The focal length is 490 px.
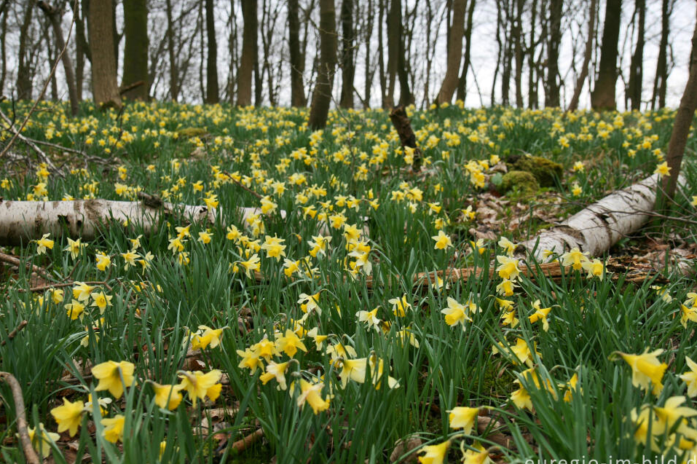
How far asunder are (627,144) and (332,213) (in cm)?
368

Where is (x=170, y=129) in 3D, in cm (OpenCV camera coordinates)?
(-279, -161, 759)

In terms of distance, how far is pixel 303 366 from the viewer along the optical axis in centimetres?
160

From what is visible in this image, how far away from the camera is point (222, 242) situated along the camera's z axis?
8.95 feet

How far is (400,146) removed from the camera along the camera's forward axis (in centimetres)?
529

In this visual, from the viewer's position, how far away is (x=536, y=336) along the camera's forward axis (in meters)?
1.67

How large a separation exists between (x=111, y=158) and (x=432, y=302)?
13.8ft

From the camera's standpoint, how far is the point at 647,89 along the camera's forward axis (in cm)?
3586

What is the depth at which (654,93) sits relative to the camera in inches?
798

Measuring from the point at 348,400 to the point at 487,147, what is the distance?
463 centimetres

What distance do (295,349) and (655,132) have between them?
7.19 meters

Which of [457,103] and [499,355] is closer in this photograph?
[499,355]

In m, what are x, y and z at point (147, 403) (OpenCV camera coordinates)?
(-0.48, 0.40, 1.15)

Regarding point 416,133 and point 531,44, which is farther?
point 531,44

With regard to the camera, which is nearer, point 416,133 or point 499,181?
point 499,181

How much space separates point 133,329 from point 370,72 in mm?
28309

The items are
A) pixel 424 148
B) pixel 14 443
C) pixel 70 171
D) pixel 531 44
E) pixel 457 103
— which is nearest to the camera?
pixel 14 443

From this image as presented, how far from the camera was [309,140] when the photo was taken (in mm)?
5871

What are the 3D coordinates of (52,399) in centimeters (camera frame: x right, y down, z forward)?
(-97, 55, 158)

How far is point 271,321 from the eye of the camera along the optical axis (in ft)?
5.39

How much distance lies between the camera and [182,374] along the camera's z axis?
1.06 meters

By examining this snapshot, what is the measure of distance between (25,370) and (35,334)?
0.11 meters

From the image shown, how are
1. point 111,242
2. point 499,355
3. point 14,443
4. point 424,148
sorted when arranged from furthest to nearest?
point 424,148, point 111,242, point 499,355, point 14,443
